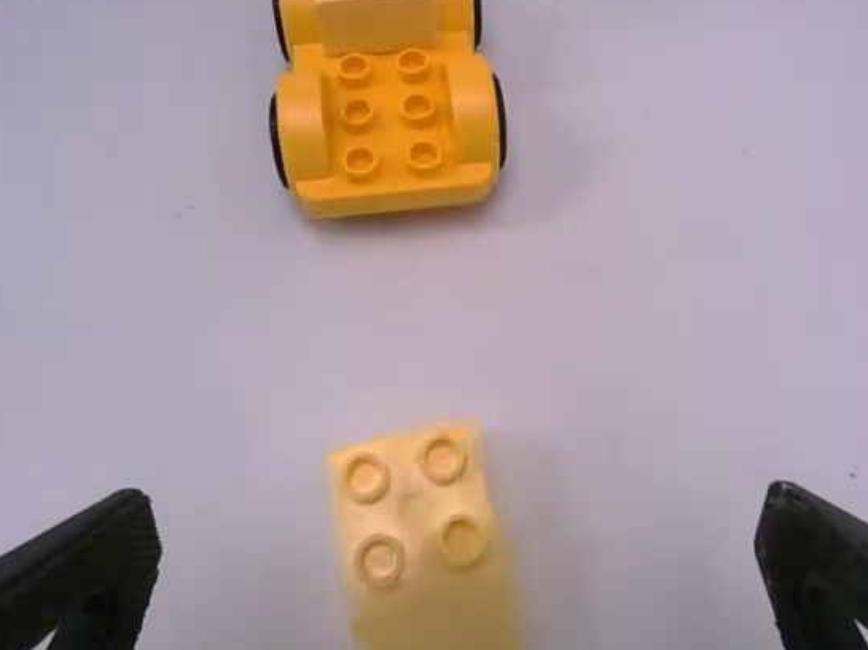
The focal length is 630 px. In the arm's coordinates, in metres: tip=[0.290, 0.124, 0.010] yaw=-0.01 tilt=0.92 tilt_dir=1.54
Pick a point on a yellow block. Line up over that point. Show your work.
Yellow block: pixel (426, 564)
Going straight down, the gripper lands at: (452, 541)
Offset right in the image: about -0.005 m
Offset up in the image: about -0.005 m
Image right, in the arm's axes = (cos(yaw), sin(yaw)) = (cos(-0.01), sin(-0.01)) = (1.000, -0.010)
Image up, in the arm's axes = (-sin(yaw), cos(yaw)) = (0.010, 1.000)
Move = offset right * image right + offset up * image up = -0.005 * (1.000, -0.010) + (-0.005) * (0.010, 1.000) = (-0.005, -0.005) m
Target = tip + move = (0.290, 0.124) + (-0.005, -0.005) = (0.285, 0.119) m
Length of the move = sqrt((-0.005)^2 + (-0.005)^2) = 0.007 m
Lined up to begin with (within 0.02 m)? 0.007 < 0.02, so yes
